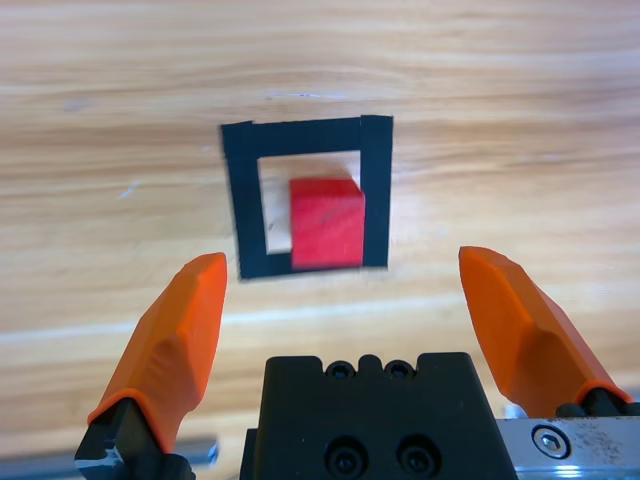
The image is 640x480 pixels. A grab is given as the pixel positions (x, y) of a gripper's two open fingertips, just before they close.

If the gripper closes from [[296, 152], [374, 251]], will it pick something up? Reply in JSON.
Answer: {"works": true}

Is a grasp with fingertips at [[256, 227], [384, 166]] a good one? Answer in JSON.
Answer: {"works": true}

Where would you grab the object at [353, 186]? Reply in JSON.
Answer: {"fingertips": [[272, 215], [372, 211]]}

